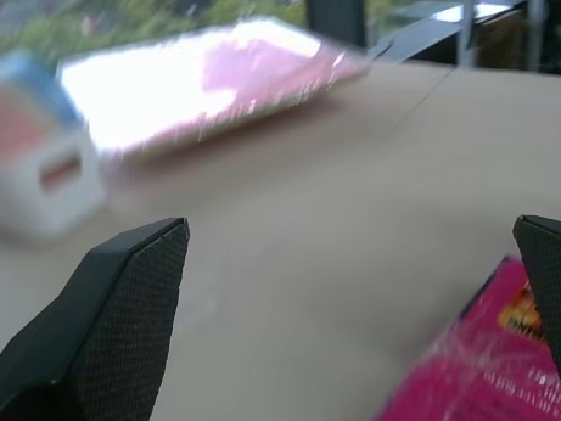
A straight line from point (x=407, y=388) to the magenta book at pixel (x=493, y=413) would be 0.035 meters long.
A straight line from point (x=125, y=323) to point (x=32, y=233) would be 0.320 meters long.
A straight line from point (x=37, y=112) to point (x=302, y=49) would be 0.256 meters long.
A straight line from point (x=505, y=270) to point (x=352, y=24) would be 0.866 meters long.
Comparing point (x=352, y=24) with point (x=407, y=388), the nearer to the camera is point (x=407, y=388).
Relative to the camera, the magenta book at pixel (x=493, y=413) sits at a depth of 0.190 meters.
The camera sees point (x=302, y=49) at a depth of 0.481 meters.
